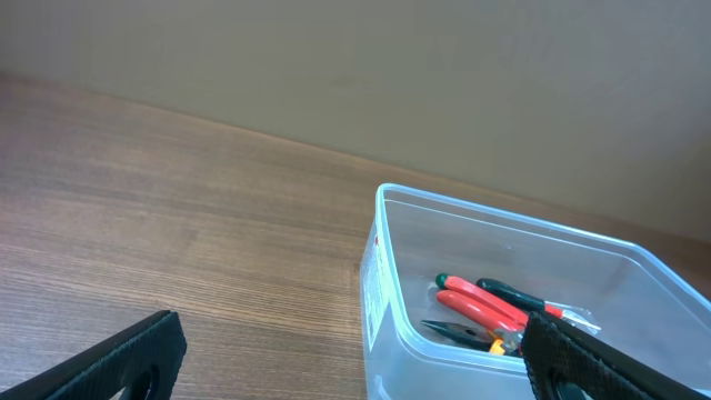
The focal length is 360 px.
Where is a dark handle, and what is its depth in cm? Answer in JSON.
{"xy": [522, 300], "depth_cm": 37.0}
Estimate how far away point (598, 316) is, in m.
0.406
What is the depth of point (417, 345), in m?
0.195
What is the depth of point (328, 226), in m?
0.428
